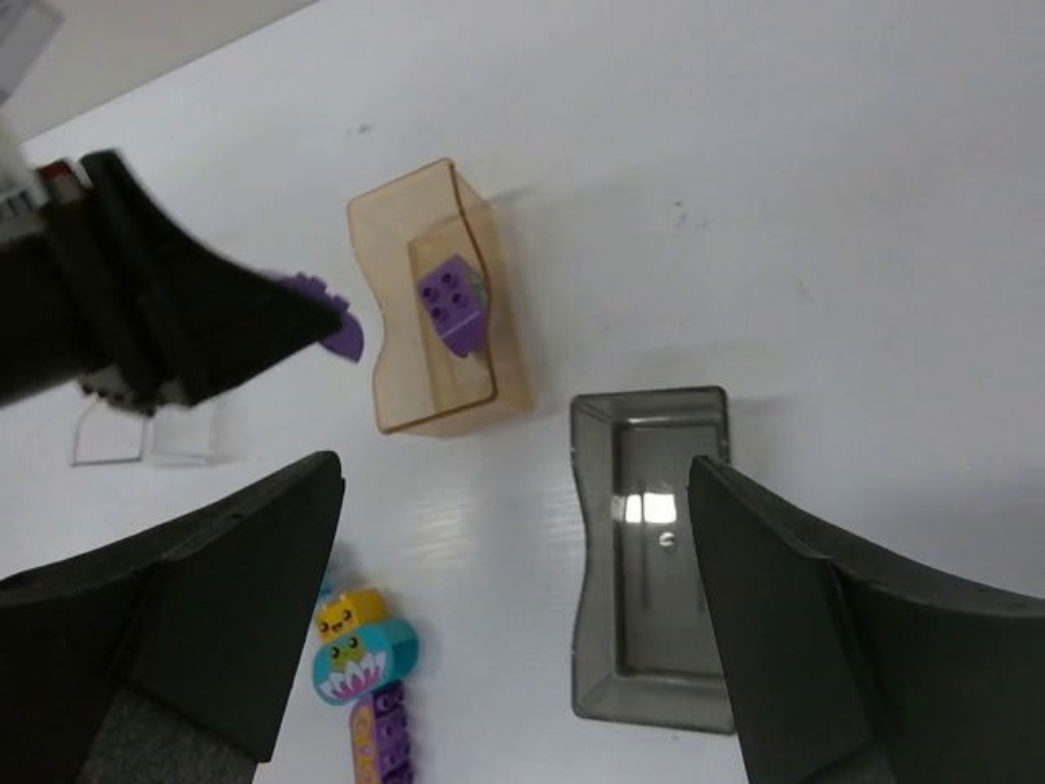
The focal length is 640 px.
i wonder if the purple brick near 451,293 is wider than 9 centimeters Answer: No.
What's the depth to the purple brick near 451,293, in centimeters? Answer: Depth: 42.1 centimeters.
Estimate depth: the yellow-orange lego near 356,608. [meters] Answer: Approximately 0.404 meters.
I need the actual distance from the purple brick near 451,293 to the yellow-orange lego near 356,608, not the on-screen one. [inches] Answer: Roughly 8.3 inches in a straight line.
